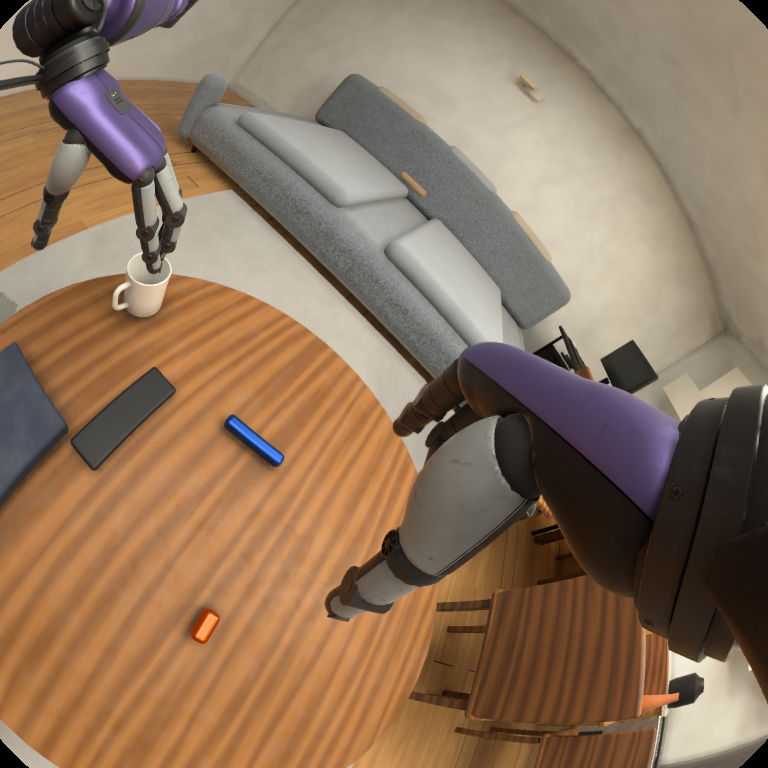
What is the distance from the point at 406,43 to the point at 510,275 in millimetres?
2673

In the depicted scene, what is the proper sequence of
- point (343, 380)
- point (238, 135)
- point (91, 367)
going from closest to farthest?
point (91, 367)
point (343, 380)
point (238, 135)

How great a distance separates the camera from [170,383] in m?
0.464

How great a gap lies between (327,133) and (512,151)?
67.53 inches

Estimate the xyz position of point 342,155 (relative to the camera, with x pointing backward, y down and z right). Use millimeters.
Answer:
(-1758, -1568, -285)

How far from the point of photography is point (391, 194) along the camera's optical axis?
6.749ft

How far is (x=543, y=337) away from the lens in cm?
324.1

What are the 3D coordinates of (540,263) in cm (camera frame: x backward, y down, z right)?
(-243.5, -107.5, 139.6)

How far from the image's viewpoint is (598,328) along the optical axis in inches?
115.43

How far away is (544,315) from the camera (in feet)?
8.858

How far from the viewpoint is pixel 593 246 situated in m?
2.483

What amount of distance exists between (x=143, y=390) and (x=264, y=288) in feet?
3.405

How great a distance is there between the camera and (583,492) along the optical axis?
0.259 feet

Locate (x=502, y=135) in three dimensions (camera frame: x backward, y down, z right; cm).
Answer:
(-217.9, -234.5, 111.8)

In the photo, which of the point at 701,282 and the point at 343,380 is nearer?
the point at 343,380

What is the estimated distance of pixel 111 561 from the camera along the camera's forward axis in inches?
10.88

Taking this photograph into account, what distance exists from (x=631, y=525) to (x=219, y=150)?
216.0cm

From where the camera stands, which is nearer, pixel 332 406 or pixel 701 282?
pixel 332 406

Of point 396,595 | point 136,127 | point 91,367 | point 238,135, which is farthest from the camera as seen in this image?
point 238,135

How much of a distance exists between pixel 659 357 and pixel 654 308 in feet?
2.171

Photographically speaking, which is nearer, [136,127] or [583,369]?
[136,127]

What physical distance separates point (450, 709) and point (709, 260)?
168.66 inches

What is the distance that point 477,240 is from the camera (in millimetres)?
2514
